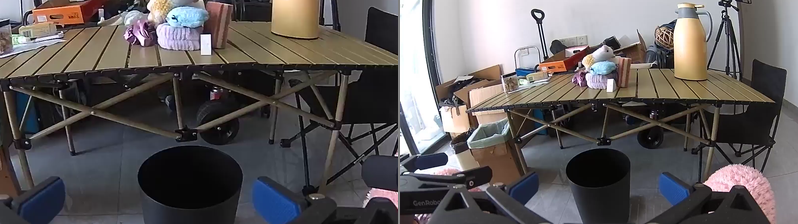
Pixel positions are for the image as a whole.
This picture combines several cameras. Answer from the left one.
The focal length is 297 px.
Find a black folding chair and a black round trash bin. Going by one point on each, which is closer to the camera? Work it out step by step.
Black folding chair: at (379, 88), depth ~ 84.3 cm
Black round trash bin: at (190, 199), depth ~ 73.3 cm
Compare the depths: 73.3 < 84.3
Answer: black round trash bin
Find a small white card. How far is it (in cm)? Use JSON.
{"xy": [206, 45], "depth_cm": 58.5}
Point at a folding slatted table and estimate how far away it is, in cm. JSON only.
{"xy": [280, 56], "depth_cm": 57.0}
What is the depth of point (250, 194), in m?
0.911
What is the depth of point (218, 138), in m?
1.188
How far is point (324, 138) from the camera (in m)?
1.182
